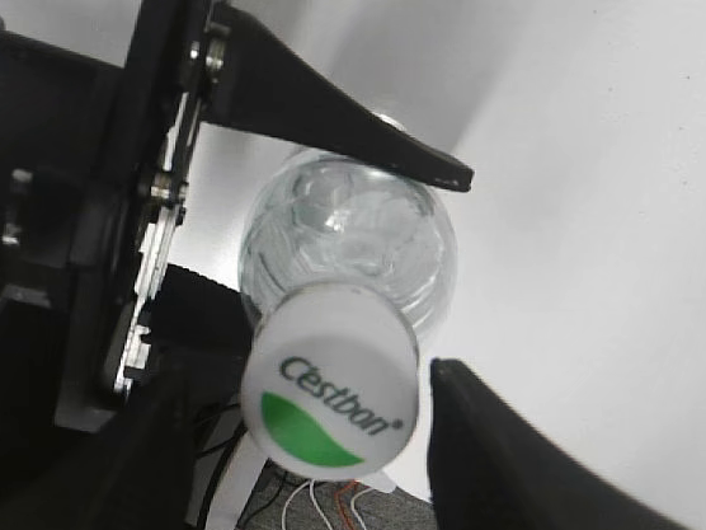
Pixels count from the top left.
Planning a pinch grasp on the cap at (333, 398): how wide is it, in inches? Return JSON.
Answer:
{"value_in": 1.2}
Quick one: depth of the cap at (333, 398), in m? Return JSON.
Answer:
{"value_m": 0.101}
